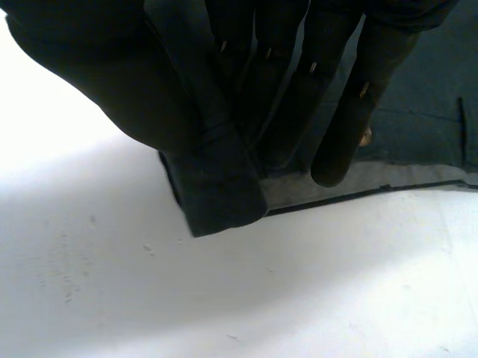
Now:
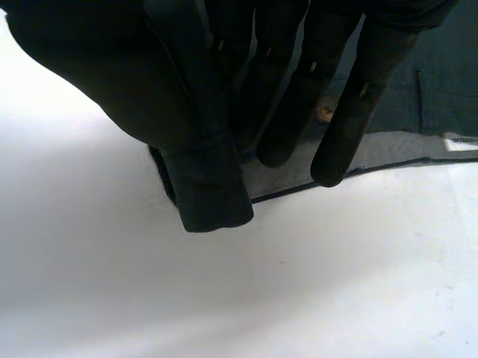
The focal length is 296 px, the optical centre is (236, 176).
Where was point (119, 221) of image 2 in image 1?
[25, 302]
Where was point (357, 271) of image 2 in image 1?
[331, 339]
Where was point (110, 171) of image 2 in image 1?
[17, 239]
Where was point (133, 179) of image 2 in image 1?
[46, 246]
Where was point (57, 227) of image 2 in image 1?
out of view
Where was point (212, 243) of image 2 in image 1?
[146, 320]
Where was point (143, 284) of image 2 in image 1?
out of view
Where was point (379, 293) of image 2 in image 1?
out of view
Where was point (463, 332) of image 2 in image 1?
out of view
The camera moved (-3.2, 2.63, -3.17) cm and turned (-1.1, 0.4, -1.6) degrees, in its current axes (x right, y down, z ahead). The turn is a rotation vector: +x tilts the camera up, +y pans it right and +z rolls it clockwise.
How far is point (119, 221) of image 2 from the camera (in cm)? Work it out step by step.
Match in image 1: (25, 302)
Lens distortion: small
Without the rotation = (25, 302) rotated by (1.1, -0.4, 1.6) degrees = (20, 290)
Disparity in x = 20 - 119 = -99 px
Pixels from centre = 20 - 236 = -216 px
Depth = (focal length * move right - pixels from centre * move ahead) / disparity = (296 * (-3.2) - (-216) * (-3.17)) / (-99) = (-947.2 - 684.72) / (-99) = -1631.92 / (-99) = 16.5 cm
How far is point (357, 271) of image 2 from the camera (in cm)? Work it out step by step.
Match in image 1: (331, 339)
Lens distortion: small
Without the rotation = (331, 339) rotated by (1.1, -0.4, 1.6) degrees = (323, 334)
Disparity in y = 334 - 271 = 63 px
Pixels from centre = 334 - 176 = 158 px
Depth = (focal length * move down - pixels from centre * move ahead) / disparity = (296 * 2.63 - 158 * (-3.17)) / 63 = (778.48 - (-500.86)) / 63 = 1279.34 / 63 = 20.3 cm
